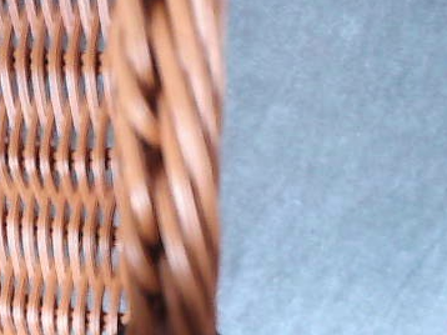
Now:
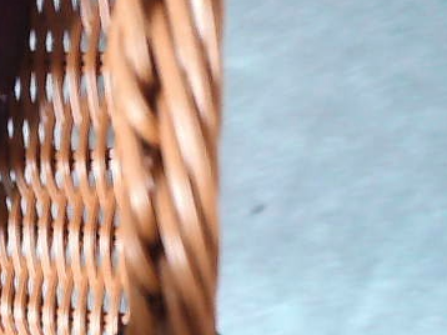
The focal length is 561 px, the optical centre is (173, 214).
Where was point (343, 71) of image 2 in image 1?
hidden
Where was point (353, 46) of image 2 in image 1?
hidden
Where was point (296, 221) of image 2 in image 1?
hidden
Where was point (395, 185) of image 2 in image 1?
[255, 181]
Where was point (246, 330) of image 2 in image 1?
hidden
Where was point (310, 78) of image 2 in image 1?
hidden
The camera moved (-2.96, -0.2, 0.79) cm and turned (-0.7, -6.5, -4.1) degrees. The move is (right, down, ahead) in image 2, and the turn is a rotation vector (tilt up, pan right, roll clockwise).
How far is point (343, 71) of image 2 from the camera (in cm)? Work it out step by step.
In image 1: hidden, so can't triangulate
Depth by eye ≈ 25.9 cm
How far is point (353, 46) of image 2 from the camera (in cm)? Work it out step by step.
In image 1: hidden, so can't triangulate
Depth by eye ≈ 25.6 cm
